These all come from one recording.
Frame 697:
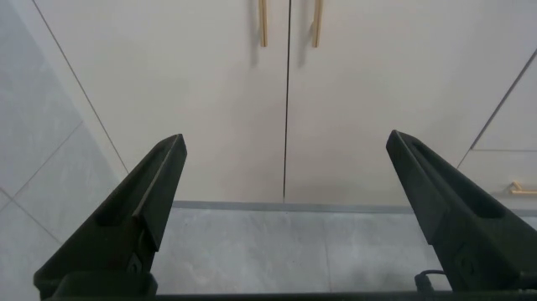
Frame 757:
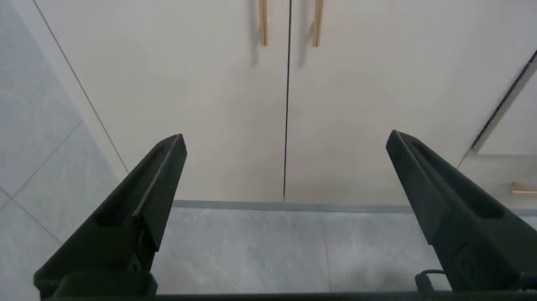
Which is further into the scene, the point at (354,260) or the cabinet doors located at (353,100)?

the point at (354,260)

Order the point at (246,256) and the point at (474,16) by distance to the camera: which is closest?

the point at (474,16)

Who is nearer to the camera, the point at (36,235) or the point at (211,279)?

the point at (36,235)

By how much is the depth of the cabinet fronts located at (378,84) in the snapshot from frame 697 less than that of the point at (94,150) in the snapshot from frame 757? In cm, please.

12.7 centimetres

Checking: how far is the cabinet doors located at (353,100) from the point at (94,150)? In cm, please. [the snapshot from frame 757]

55.7 centimetres

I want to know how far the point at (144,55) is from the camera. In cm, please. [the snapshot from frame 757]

46.2 centimetres

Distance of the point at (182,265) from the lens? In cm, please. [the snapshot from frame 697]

72.7 centimetres

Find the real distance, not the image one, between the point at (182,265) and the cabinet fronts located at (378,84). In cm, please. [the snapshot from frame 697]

64.2 centimetres

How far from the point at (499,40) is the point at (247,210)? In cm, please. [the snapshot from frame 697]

69.6 centimetres

